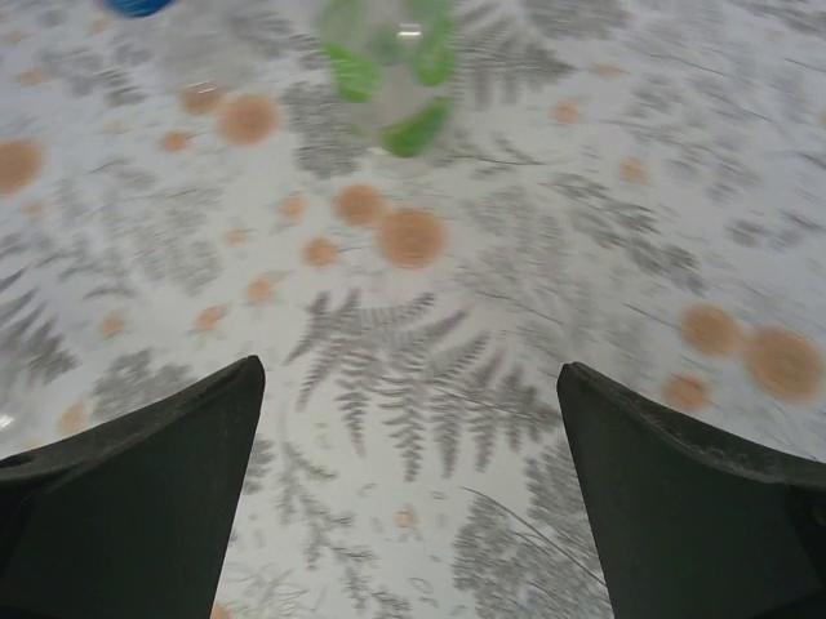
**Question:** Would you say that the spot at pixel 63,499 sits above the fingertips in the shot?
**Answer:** No

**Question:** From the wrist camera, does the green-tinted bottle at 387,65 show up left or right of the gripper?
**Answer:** Left

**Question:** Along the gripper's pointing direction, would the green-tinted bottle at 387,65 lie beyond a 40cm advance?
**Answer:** No

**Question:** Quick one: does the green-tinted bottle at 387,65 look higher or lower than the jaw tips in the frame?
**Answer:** Higher

